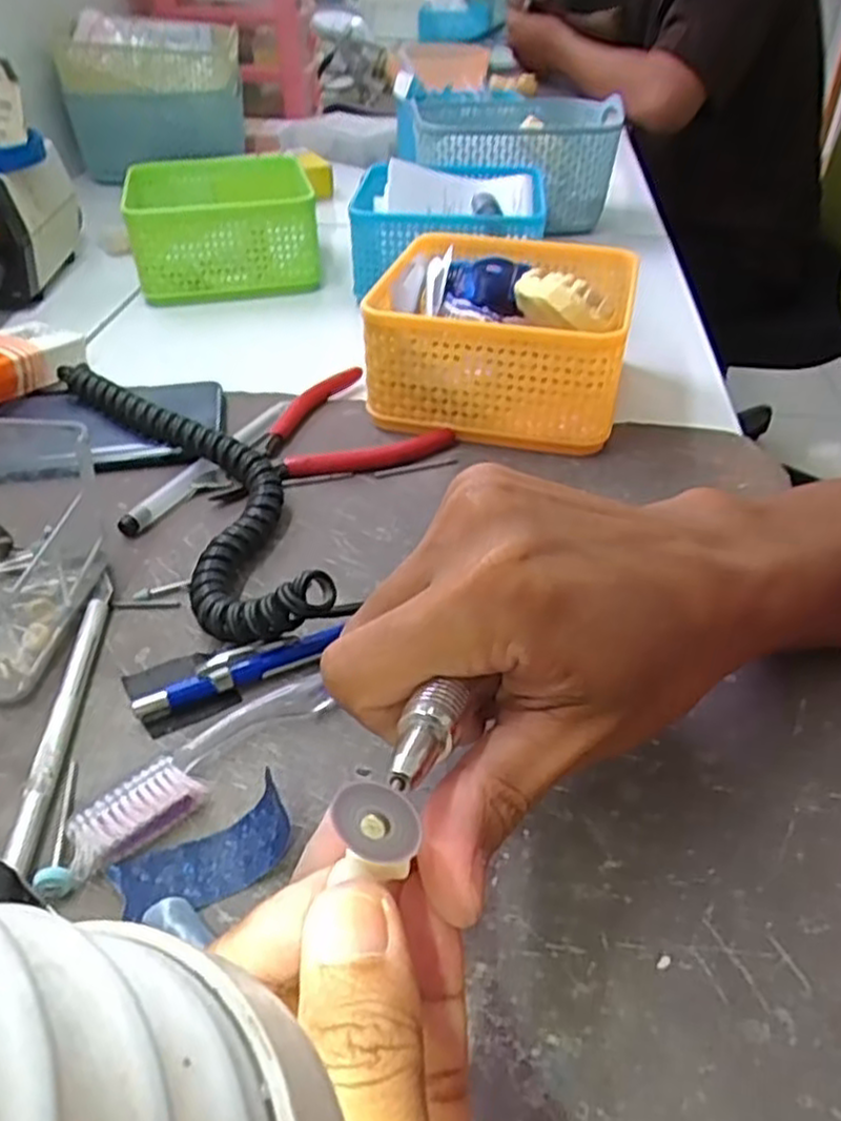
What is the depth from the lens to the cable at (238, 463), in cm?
35.2
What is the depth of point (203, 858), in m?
0.220
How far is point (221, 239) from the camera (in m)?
0.553
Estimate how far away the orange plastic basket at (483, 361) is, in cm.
43.5
